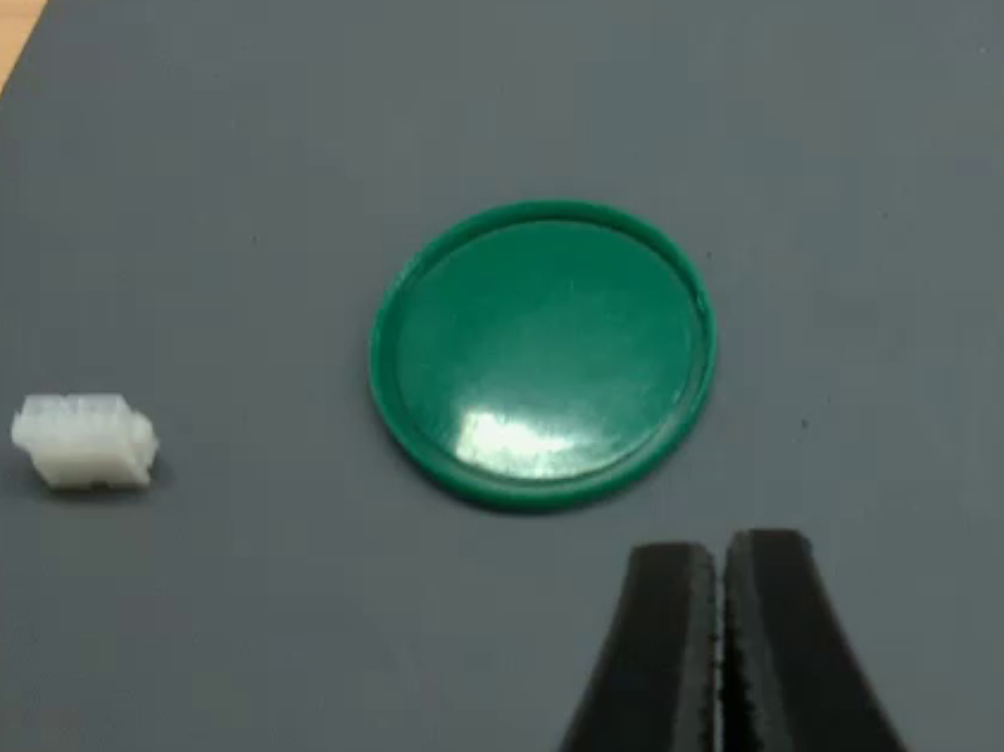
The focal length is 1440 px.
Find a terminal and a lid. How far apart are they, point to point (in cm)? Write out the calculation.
Terminal: at (82, 441), depth ≈ 33.3 cm
Lid: at (543, 355), depth ≈ 35.8 cm
Gap across the image ≈ 10.5 cm
Depth gap = 35.8 − 33.3 = 2.5 cm
Total distance = √(gap across the image² + depth gap²) = √(10.5² + 2.5²) = 10.8 cm
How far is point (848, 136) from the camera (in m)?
0.396
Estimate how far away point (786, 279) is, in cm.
37.0
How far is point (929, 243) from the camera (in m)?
0.372
